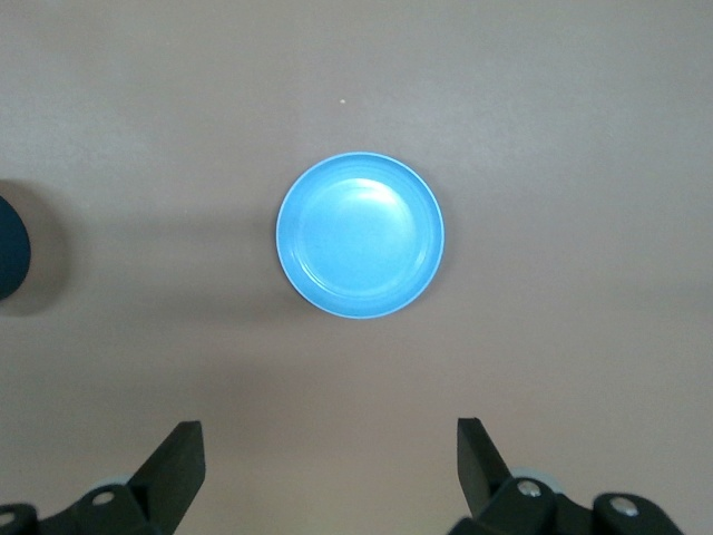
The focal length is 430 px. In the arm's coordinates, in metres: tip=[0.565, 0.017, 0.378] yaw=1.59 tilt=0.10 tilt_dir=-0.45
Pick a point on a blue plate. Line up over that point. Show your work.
Blue plate: at (360, 222)
Going straight down, the gripper lands at: (360, 256)
Offset right in the picture ≈ 0.000 m
Offset up in the picture ≈ 0.042 m
Picture right, in the arm's axes = (cos(yaw), sin(yaw)) = (cos(1.59), sin(1.59)) = (-0.019, 1.000)
Picture up, in the arm's axes = (-sin(yaw), cos(yaw)) = (-1.000, -0.019)
Move = offset right × picture right + offset up × picture up = 0.000 × (-0.019, 1.000) + 0.042 × (-1.000, -0.019) = (-0.042, -0.001) m
Goal = tip + move = (0.565, 0.017) + (-0.042, -0.001) = (0.523, 0.016) m
Distance to move = √((-0.042)² + (-0.001)²) = 0.042 m
Lined up already (within 0.02 m)? 0.042 ≥ 0.02, so no
